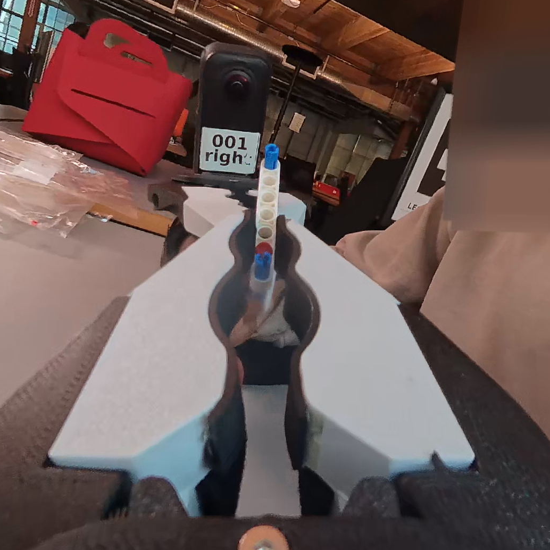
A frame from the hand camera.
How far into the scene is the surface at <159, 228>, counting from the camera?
about 70.5 cm
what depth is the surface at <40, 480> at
about 6.2 cm
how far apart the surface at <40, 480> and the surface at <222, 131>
about 25.3 cm
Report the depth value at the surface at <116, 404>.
about 7.3 cm
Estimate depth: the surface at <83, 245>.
about 53.8 cm
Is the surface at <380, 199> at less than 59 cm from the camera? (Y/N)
N
